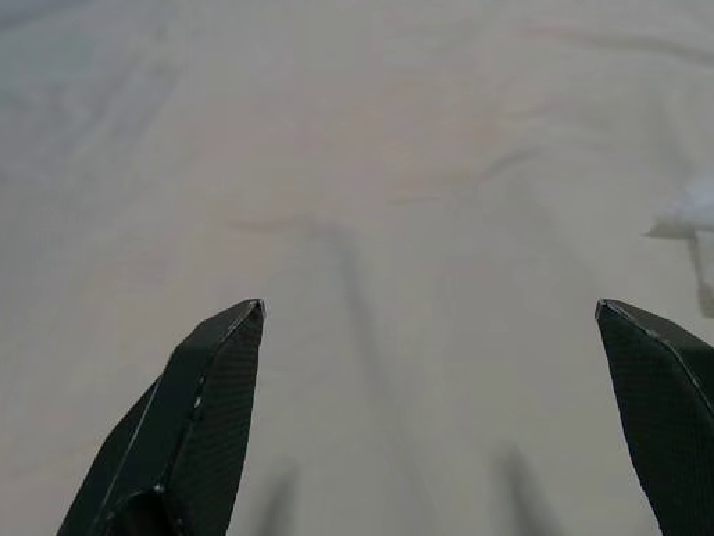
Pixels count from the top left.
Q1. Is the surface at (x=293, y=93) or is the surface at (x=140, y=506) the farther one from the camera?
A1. The surface at (x=293, y=93).

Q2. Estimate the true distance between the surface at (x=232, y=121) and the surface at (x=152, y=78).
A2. 16.4 centimetres.

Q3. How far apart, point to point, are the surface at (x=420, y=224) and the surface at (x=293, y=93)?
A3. 19.2 centimetres.

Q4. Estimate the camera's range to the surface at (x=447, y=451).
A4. 19.0 centimetres.

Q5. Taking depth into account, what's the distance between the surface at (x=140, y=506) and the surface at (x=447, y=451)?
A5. 14.0 centimetres.

